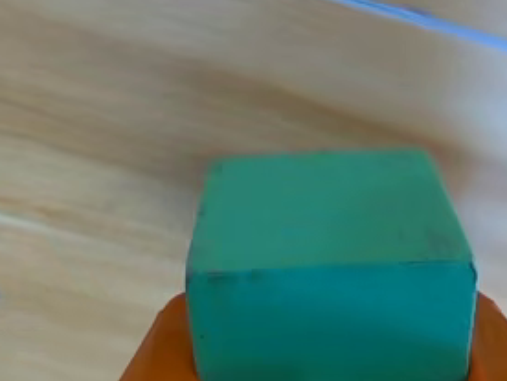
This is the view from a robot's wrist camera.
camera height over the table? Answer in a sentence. The camera is at 0.142 m.
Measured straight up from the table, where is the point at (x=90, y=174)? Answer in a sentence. It's 0.000 m up.
